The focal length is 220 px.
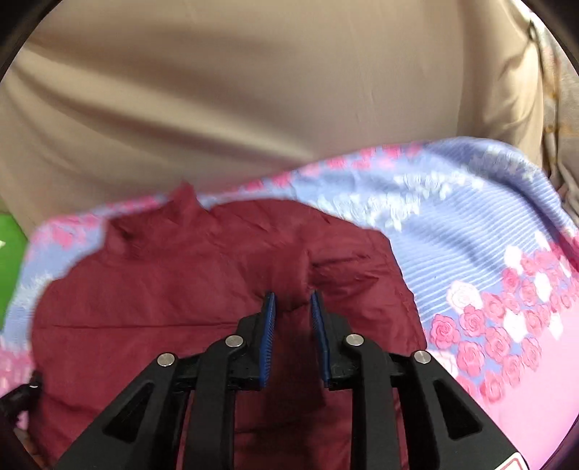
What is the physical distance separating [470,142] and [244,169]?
37.1 cm

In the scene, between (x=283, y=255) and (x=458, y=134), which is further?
(x=458, y=134)

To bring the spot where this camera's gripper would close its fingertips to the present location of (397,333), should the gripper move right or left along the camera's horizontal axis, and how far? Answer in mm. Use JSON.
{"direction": "right", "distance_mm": 59}

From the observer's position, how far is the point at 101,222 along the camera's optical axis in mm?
310

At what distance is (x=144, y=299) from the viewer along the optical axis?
0.15 meters

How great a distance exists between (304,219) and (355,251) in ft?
0.22

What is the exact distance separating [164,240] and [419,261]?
265 mm

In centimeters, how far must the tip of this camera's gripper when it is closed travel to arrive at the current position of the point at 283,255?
4.5

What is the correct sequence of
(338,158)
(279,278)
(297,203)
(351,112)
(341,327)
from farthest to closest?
(338,158), (351,112), (297,203), (279,278), (341,327)

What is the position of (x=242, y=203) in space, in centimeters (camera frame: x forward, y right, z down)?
(23.8, -5.3, -4.2)

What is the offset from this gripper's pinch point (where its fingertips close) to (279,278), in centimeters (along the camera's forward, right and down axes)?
(2.3, -0.9, -1.2)

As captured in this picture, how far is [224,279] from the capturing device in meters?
0.16

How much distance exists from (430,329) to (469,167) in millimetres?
278

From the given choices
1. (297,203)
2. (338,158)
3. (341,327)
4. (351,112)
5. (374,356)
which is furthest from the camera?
(338,158)

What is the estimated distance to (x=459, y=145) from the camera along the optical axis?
0.876ft

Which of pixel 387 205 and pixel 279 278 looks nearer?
pixel 279 278

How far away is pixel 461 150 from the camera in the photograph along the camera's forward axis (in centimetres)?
26.5

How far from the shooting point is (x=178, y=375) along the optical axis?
0.06 m

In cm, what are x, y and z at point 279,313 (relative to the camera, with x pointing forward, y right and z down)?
(13.7, -0.7, 4.5)

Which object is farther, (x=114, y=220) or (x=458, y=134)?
(x=458, y=134)

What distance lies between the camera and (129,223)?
0.25m

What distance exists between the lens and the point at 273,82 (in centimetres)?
23.1

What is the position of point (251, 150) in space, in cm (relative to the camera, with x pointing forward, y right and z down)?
(30.2, -5.7, -13.3)

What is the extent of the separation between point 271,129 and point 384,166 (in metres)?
0.17

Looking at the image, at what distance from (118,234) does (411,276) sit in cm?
34.9

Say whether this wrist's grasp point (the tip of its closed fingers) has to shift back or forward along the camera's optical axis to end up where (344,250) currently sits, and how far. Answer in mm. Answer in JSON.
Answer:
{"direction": "forward", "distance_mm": 27}

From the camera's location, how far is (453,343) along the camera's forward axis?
0.14 meters
